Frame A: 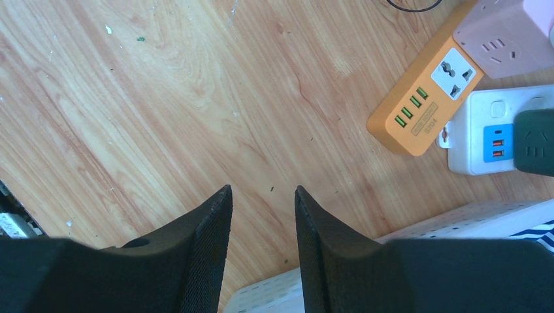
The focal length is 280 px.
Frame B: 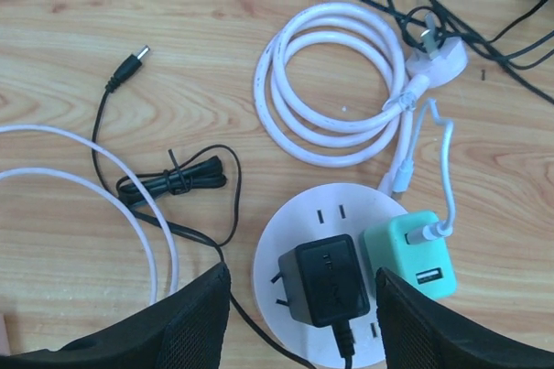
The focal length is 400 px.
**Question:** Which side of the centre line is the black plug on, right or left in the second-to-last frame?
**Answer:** right

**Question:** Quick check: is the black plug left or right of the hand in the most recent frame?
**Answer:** left

